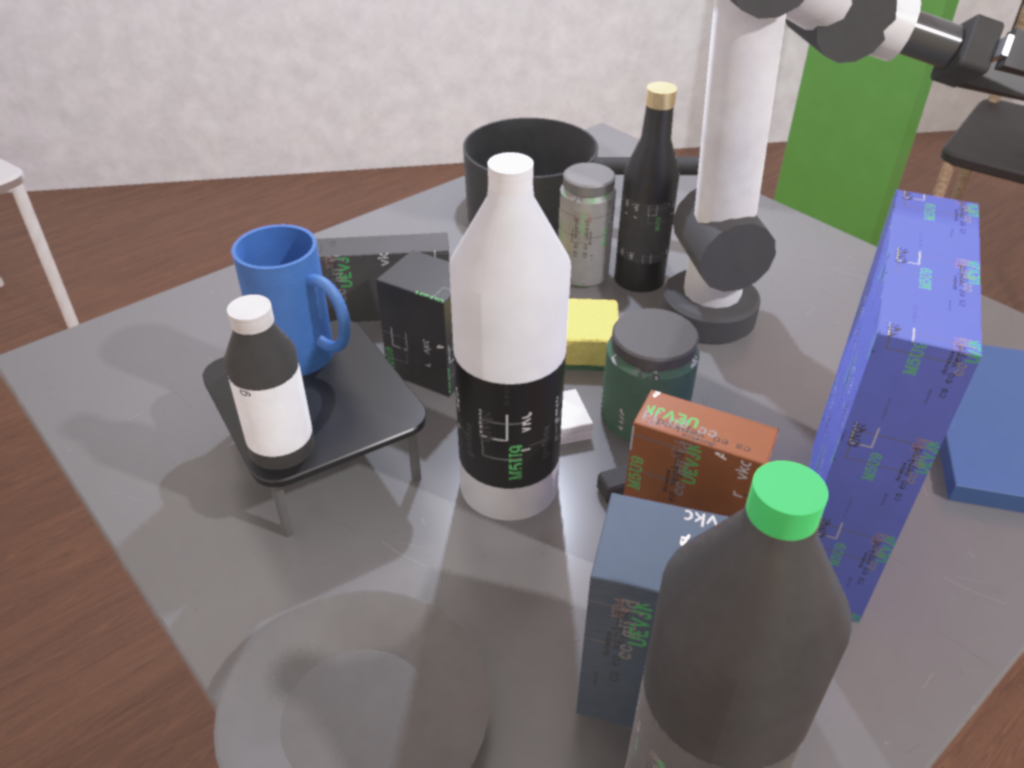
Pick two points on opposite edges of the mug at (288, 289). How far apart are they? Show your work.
Actual span ~ 13.0 cm
Edges: (261, 228), (323, 366)
Span in the image = sqrt((323 - 261)**2 + (366 - 228)**2) = 151 px
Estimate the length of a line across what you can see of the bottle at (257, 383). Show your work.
Actual span ~ 5.0 cm
Edges: (232, 390), (300, 373)
Span in the image = sqrt((300 - 232)**2 + (390 - 373)**2) = 70 px
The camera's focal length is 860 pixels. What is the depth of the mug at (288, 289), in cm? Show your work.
Distance from the camera = focal length * actual span / span in the image = 860 * 13.0 / 151 = 74.0 cm
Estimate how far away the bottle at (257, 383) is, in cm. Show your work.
Distance from the camera = focal length * actual span / span in the image = 860 * 5.0 / 70 = 61.4 cm
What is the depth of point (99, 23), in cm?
257.1
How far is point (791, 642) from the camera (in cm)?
37.0
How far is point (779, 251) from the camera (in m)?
1.076
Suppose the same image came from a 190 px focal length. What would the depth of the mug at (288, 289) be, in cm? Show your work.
Distance from the camera = focal length * actual span / span in the image = 190 * 13.0 / 151 = 16.4 cm
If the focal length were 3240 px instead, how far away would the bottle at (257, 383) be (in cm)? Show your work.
Distance from the camera = focal length * actual span / span in the image = 3240 * 5.0 / 70 = 231.4 cm
